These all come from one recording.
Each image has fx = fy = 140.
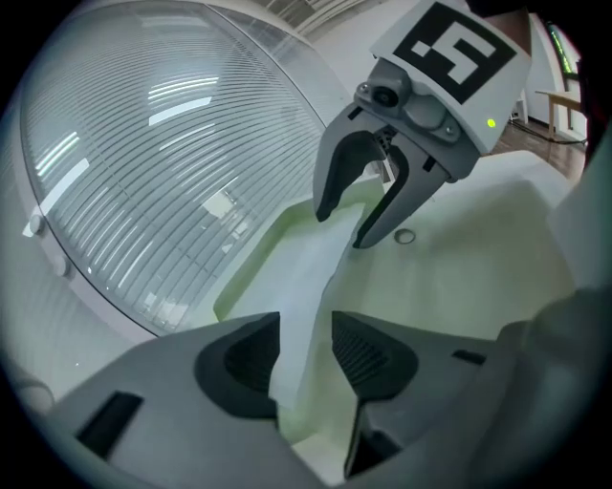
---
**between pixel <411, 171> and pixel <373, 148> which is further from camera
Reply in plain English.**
Comparing how far pixel <411, 171> and pixel <373, 148> are from the camera, the farther is pixel <373, 148>.

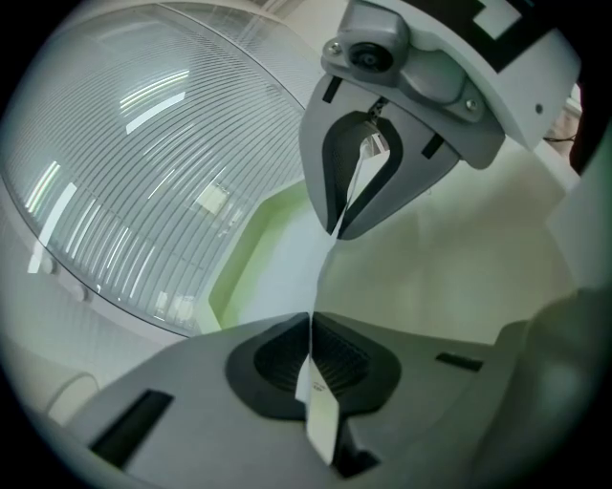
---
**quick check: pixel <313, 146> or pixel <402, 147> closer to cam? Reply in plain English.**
When pixel <313, 146> and pixel <402, 147> are compared by distance to the camera, the closer is pixel <402, 147>.

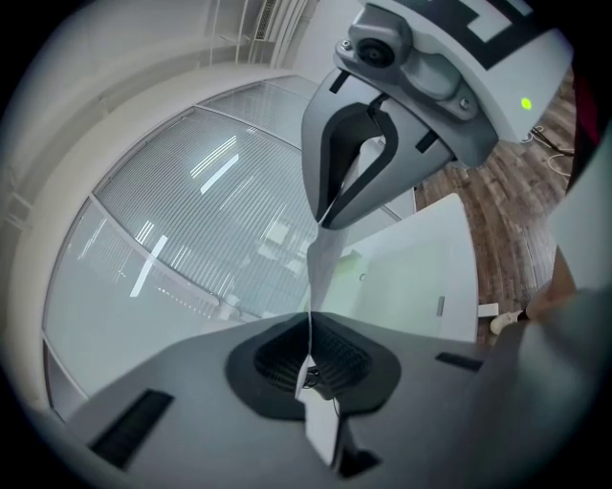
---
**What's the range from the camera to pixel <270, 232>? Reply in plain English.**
By my estimate, pixel <270, 232> is 59.5 cm from the camera.

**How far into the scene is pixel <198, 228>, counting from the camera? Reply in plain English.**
By my estimate, pixel <198, 228> is 49.5 cm from the camera.

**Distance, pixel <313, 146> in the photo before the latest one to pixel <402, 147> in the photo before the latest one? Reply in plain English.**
Measured in 3D, the distance from pixel <313, 146> in the photo before the latest one to pixel <402, 147> in the photo before the latest one is 5.4 cm.

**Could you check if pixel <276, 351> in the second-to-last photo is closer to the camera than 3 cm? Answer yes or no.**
No

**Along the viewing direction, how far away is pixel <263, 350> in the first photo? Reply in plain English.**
The image puts pixel <263, 350> in the first photo at a depth of 6.7 cm.

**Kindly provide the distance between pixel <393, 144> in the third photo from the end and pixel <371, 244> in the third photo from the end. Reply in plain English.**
distance from pixel <393, 144> in the third photo from the end to pixel <371, 244> in the third photo from the end is roughly 8.4 cm

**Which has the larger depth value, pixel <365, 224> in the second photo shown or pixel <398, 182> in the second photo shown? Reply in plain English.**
Seen from the camera, of pixel <365, 224> in the second photo shown and pixel <398, 182> in the second photo shown the further one is pixel <365, 224> in the second photo shown.

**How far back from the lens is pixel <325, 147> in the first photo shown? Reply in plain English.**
The estimated depth of pixel <325, 147> in the first photo shown from the camera is 11.2 cm.

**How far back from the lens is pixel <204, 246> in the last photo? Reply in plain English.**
The distance between the lens and pixel <204, 246> in the last photo is 48.5 cm.

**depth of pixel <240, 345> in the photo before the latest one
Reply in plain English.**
From where the picture was taken, pixel <240, 345> in the photo before the latest one is about 5.6 cm away.

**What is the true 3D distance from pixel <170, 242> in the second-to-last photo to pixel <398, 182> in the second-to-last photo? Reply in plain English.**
Straight-line distance, pixel <170, 242> in the second-to-last photo to pixel <398, 182> in the second-to-last photo: 61.2 cm.

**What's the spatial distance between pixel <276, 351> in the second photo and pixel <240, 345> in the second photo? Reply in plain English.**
The direct distance between pixel <276, 351> in the second photo and pixel <240, 345> in the second photo works out to 2.2 cm.

